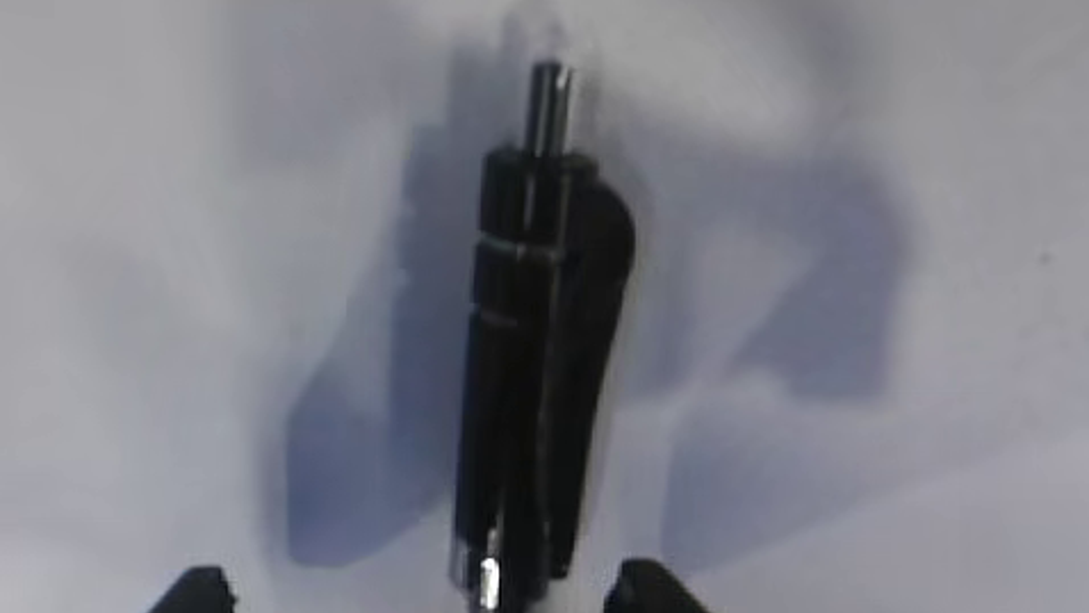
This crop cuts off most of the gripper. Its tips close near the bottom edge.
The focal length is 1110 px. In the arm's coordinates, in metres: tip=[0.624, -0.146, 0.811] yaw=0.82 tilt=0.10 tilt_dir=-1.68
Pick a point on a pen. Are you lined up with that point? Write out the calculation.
Pen: at (516, 545)
Going straight down, the gripper lands at: (419, 524)
Gap right in the picture ≈ 0.011 m
Gap up in the picture ≈ 0.004 m
Picture right, in the arm's axes = (cos(yaw), sin(yaw)) = (cos(0.82), sin(0.82)) = (0.682, 0.731)
Picture up, in the arm's axes = (-sin(yaw), cos(yaw)) = (-0.731, 0.682)
Move = gap right × picture right + gap up × picture up = 0.011 × (0.682, 0.731) + 0.004 × (-0.731, 0.682) = (0.005, 0.011) m
New position = tip + move = (0.624, -0.146) + (0.005, 0.011) = (0.629, -0.135) m
Distance to move = √(0.005² + 0.011²) = 0.012 m
Lined up (within 0.02 m)? 0.012 < 0.02, so yes
